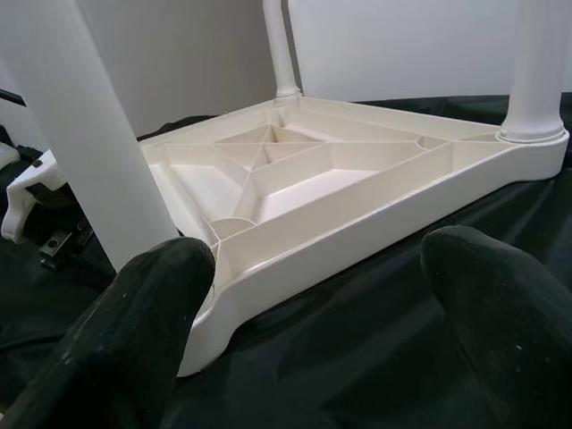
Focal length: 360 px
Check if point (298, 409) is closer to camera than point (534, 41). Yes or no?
Yes.
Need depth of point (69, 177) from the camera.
Around 18.3cm.
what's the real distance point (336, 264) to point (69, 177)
Around 18.3cm.
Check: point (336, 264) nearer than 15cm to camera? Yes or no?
No.
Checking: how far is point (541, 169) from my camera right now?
Around 33.4cm.
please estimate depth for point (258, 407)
Around 19.4cm.
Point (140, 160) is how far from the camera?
Around 20.0cm.
